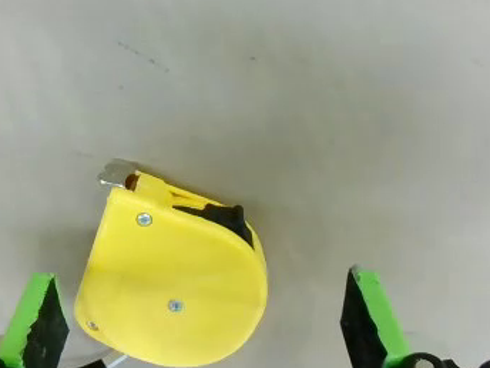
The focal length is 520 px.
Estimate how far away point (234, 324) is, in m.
0.154
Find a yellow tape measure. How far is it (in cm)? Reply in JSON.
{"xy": [173, 281], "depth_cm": 14.9}
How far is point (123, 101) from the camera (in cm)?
15.5
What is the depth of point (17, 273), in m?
0.177
